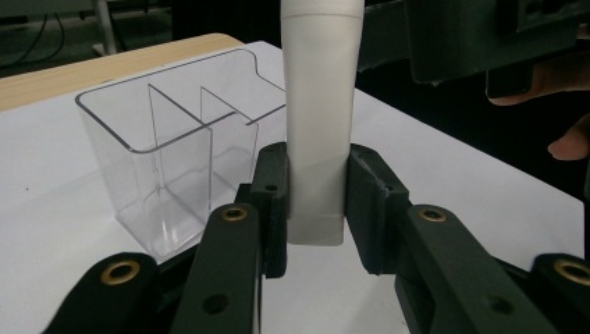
1. Work out whether the white cylindrical plastic tube at pixel (319,118) or point (29,305) is the more distant one.
point (29,305)
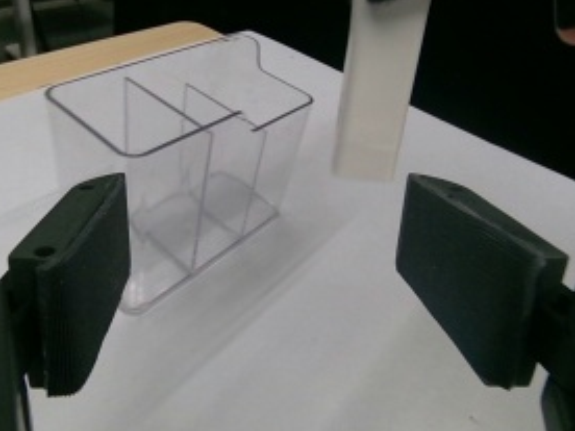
2. Work out whether point (119,153) or point (453,65) is the more distant one.
point (453,65)
